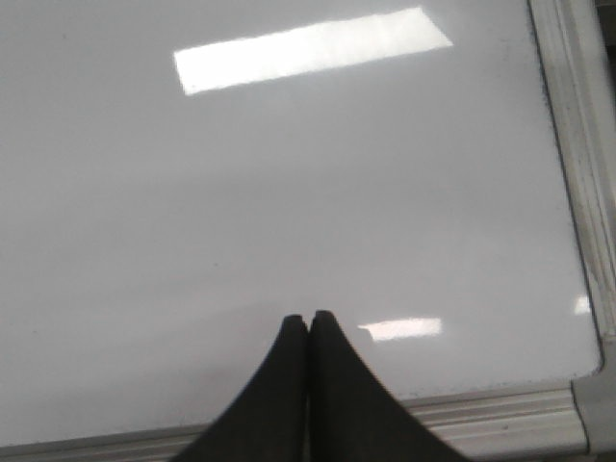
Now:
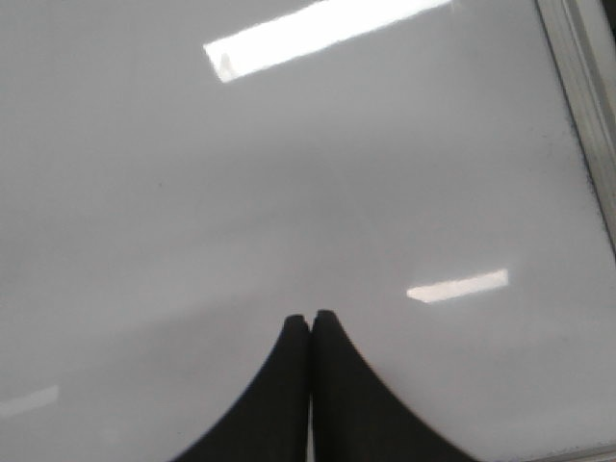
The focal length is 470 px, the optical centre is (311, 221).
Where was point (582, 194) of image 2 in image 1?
[535, 112]
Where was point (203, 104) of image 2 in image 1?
out of view
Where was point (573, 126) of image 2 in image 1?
[532, 41]
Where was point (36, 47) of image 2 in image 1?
out of view
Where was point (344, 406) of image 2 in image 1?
on the gripper
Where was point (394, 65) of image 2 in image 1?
out of view
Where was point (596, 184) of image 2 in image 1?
[550, 101]
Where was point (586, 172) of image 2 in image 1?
[541, 89]
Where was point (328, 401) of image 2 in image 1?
on the gripper
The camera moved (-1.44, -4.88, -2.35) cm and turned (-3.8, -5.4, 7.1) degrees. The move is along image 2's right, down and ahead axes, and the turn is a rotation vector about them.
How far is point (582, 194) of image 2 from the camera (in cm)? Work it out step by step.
In image 1: (535, 112)
Lens distortion: small
Corrected for the turn = (535, 112) rotated by (3.8, 5.4, -7.1) degrees = (579, 40)
Parallax in y = 40 - 194 = -154 px
Pixels from centre = 40 - 221 = -181 px
Depth = (focal length × move down - pixels from centre × move ahead) / parallax = (470 × (-4.88) - (-181) × (-2.35)) / (-154) = (-2293.6 - 425.35) / (-154) = -2718.95 / (-154) = 17.7 cm
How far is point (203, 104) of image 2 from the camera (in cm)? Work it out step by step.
In image 1: out of view, so can't triangulate
Depth ≈ 19.7 cm
